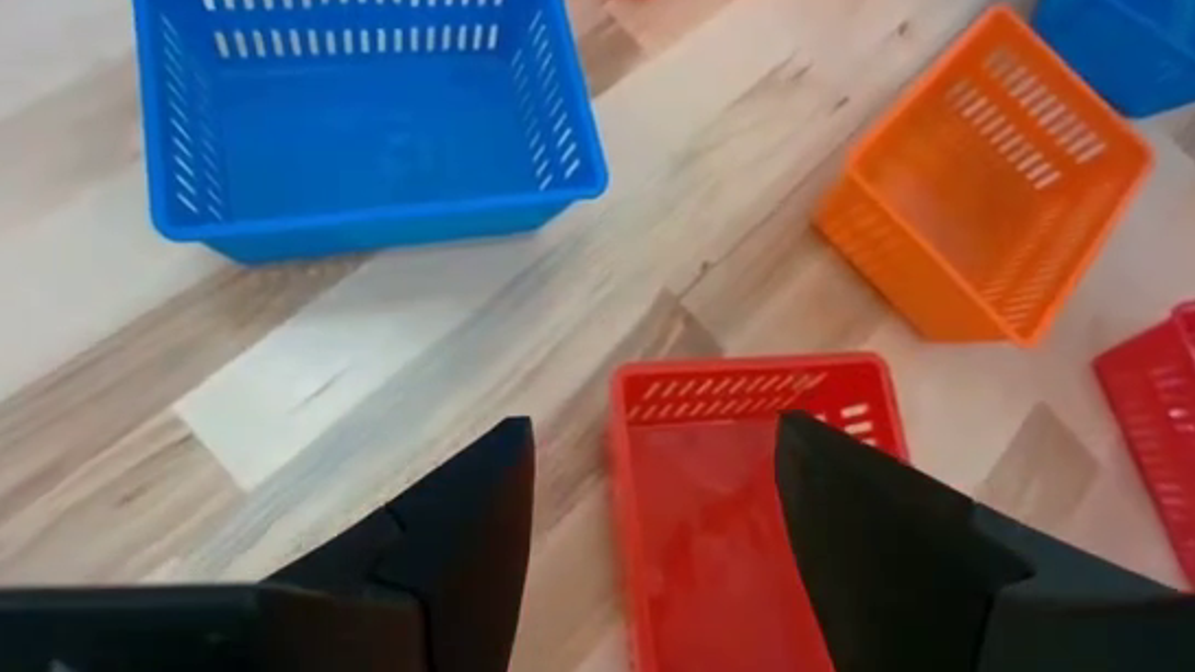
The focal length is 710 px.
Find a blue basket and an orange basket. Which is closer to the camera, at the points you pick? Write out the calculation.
Blue basket: pixel (370, 121), depth ≈ 31.2 cm
Orange basket: pixel (968, 211), depth ≈ 39.3 cm
Comparison: 31.2 < 39.3
Answer: blue basket
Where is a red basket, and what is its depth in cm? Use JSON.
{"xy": [1191, 375], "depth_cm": 33.2}
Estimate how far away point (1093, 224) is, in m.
0.347
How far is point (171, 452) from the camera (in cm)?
25.8
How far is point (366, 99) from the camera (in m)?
0.314
